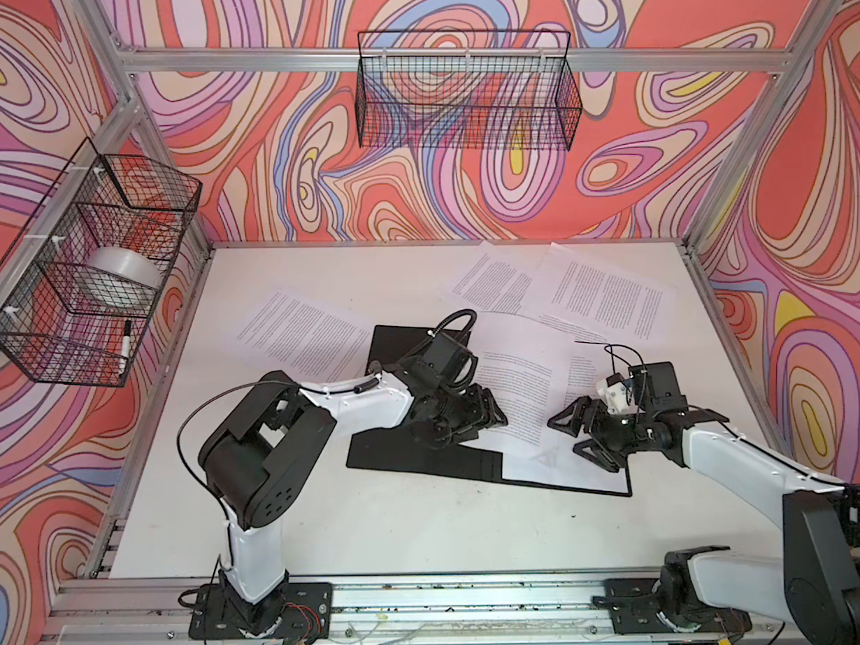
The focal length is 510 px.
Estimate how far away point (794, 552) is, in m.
0.453
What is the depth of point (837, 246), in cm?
83.3
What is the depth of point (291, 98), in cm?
99.5
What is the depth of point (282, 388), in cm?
52.0
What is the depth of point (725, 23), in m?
0.913
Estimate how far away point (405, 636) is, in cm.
73.1
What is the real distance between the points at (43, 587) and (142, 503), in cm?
15.9
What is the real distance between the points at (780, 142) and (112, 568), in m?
1.391
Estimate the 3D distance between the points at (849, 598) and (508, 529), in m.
0.477
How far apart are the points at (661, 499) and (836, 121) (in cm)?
69.2
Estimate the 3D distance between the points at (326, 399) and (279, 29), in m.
0.697
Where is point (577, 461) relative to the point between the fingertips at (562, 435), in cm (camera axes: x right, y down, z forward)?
2.4, 4.3, -0.6
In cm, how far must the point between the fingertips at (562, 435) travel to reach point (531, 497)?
11.6
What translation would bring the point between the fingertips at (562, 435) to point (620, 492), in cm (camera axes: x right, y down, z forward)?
8.6, 8.4, -4.1
